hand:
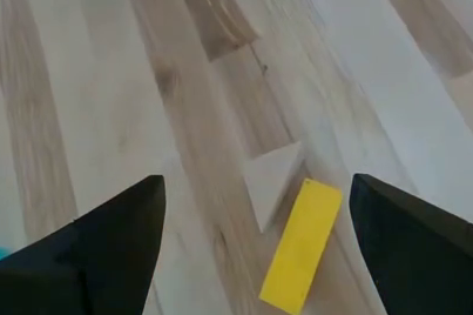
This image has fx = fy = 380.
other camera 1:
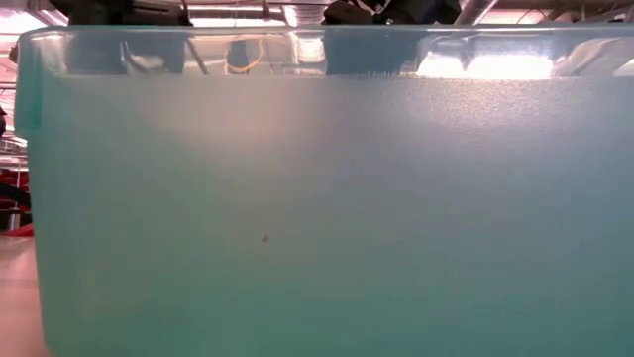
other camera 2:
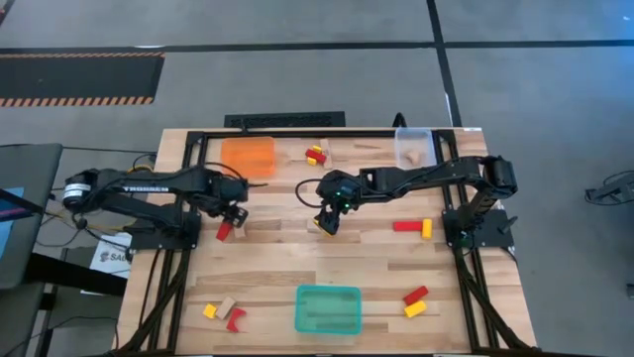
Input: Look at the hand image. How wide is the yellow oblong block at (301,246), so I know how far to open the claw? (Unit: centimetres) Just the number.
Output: 2.4
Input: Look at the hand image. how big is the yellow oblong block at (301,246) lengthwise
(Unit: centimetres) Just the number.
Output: 7.5
